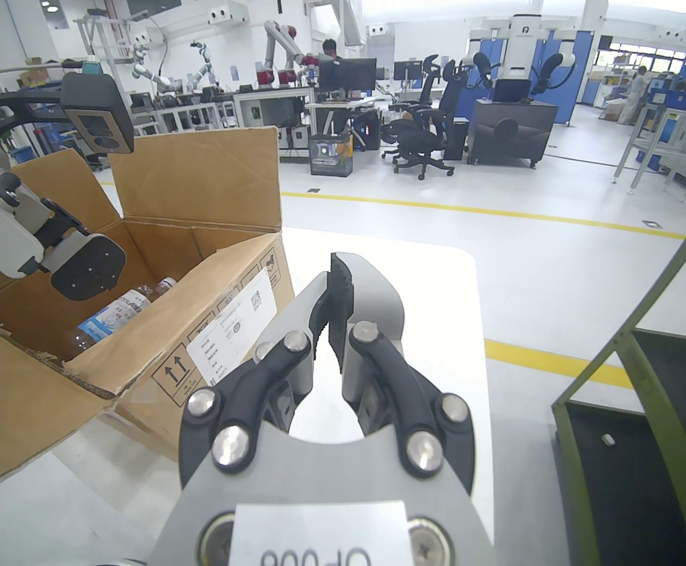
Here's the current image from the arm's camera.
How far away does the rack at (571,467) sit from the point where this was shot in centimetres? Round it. 62cm
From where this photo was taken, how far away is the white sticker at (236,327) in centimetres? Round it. 28cm
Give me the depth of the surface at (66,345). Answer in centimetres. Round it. 35cm
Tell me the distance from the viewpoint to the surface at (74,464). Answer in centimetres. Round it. 27cm
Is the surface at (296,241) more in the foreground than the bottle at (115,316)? nope
